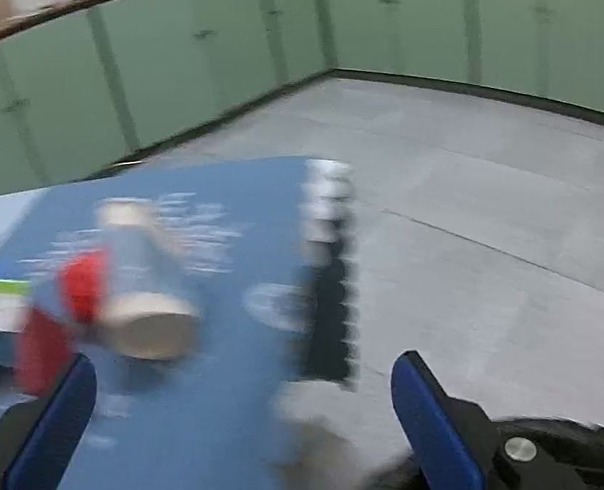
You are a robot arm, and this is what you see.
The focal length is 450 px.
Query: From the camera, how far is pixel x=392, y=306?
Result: 0.95 m
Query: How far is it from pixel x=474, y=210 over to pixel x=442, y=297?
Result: 0.38 m
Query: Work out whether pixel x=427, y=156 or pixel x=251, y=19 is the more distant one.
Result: pixel x=251, y=19
